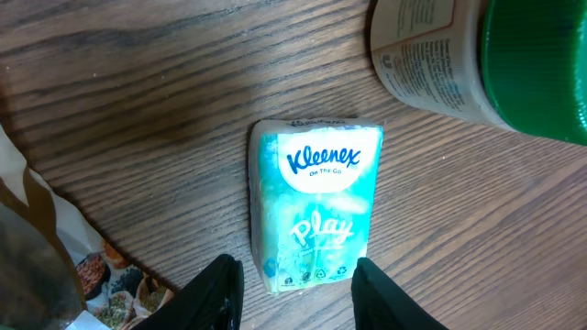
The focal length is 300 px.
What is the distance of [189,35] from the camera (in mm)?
112

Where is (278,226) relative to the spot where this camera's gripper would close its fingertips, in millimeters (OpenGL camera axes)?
(-5, 10, -20)

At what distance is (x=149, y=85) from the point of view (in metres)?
0.114

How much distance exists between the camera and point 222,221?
0.465 ft

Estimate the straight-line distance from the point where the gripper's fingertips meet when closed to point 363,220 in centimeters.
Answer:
4.4

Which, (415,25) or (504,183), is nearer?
(415,25)

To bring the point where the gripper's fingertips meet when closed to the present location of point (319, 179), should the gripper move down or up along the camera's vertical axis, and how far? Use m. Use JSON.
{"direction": "up", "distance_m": 0.029}

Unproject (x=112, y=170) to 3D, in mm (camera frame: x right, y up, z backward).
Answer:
(-74, -2, -121)

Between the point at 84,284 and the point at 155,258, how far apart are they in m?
0.032

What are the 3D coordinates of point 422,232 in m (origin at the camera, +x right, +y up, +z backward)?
(0.077, -0.040, -0.179)

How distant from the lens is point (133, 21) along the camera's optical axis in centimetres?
10.6

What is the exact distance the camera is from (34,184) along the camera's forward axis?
0.111 metres

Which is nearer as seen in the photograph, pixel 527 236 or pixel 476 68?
pixel 476 68

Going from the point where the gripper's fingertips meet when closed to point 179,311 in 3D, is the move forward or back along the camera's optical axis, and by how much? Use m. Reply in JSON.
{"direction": "back", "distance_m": 0.035}

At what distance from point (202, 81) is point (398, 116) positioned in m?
0.094

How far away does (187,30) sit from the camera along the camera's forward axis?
0.366 ft

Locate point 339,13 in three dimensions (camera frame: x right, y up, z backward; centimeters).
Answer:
(1.9, 6.4, -12.4)

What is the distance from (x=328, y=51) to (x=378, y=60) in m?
0.021

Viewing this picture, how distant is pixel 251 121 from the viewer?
0.425ft

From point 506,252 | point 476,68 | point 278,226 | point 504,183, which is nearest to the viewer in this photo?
point 476,68

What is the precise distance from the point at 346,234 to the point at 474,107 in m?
0.067

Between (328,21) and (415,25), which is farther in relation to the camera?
(328,21)

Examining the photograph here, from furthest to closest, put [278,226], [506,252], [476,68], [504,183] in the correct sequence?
[506,252] → [504,183] → [278,226] → [476,68]

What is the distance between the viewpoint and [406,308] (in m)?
0.062

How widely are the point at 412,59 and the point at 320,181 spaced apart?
0.053 metres

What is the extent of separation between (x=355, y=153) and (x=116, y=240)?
110mm

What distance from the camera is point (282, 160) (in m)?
0.107
